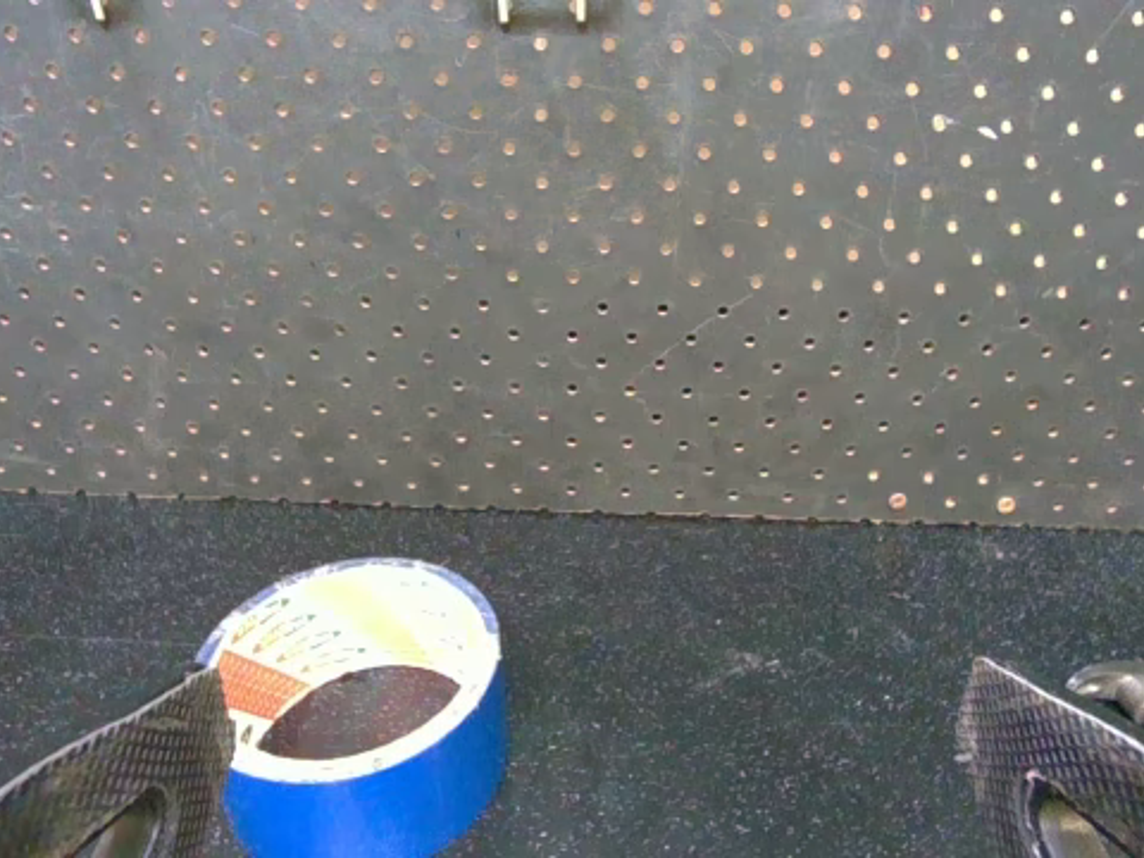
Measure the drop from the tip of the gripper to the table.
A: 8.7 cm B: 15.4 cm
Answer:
B
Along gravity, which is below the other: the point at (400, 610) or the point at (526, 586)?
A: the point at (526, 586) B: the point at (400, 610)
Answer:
A
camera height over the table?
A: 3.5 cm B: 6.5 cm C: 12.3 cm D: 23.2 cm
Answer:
D
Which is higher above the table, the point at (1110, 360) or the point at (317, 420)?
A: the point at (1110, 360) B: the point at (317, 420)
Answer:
A
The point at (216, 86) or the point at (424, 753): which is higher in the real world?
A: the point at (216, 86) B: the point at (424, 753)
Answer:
A
